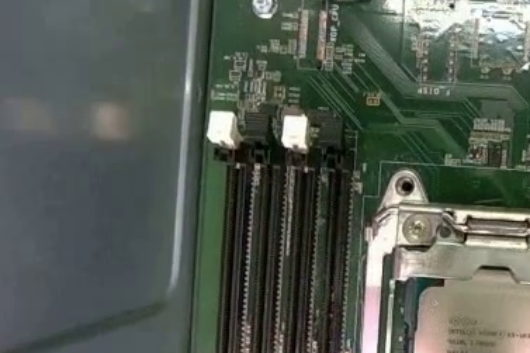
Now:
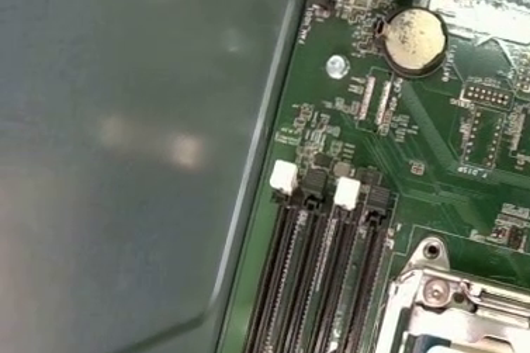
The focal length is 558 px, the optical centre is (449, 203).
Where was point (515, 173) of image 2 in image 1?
[481, 84]
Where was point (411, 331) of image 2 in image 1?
[398, 277]
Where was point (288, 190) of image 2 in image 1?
[230, 143]
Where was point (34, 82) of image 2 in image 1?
out of view
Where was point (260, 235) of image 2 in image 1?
[214, 205]
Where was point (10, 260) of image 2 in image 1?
out of view
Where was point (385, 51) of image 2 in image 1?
out of view
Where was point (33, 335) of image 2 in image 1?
out of view
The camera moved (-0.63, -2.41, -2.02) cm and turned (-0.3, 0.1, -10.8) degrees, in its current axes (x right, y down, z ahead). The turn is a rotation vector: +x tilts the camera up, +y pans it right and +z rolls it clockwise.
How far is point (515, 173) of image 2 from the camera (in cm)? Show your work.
In image 1: (481, 84)
Lens distortion: small
With the camera's turn undone = (481, 84) rotated by (0.3, -0.1, 10.8) degrees = (502, 89)
Shift in y = 89 - 173 = -84 px
Pixels from centre = 89 - 203 = -114 px
Depth = (focal length * move down - pixels from centre * move ahead) / shift = (558 * (-2.41) - (-114) * (-2.02)) / (-84) = (-1344.78 - 230.28) / (-84) = -1575.06 / (-84) = 18.8 cm
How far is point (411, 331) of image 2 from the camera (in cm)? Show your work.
In image 1: (398, 277)
Lens distortion: small
With the camera's turn undone = (398, 277) rotated by (0.3, -0.1, 10.8) degrees = (384, 263)
Shift in y = 263 - 331 = -68 px
Pixels from centre = 263 - 203 = 60 px
Depth = (focal length * move down - pixels from centre * move ahead) / shift = (558 * (-2.41) - 60 * (-2.02)) / (-68) = (-1344.78 - (-121.2)) / (-68) = -1223.58 / (-68) = 18.0 cm
